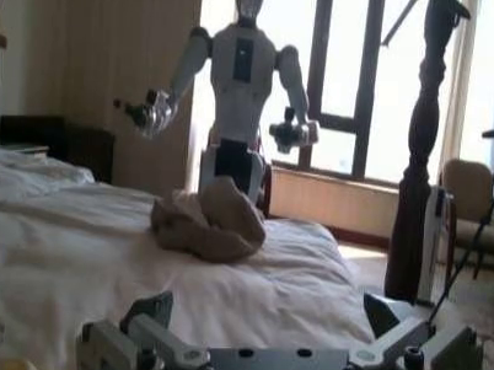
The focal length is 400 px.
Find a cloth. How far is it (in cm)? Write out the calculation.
Location: (198, 219)
Edges: (157, 242), (255, 209)
Size in the image = √((255 - 157)² + (242 - 209)²) = 103 px
Actual size ≈ 29.9 cm
Distance = focal length · actual size / size in the image = 400 · 29.9 / 103 = 116.1 cm
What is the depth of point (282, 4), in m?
4.446
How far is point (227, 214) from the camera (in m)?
1.216
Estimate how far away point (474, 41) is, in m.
4.128
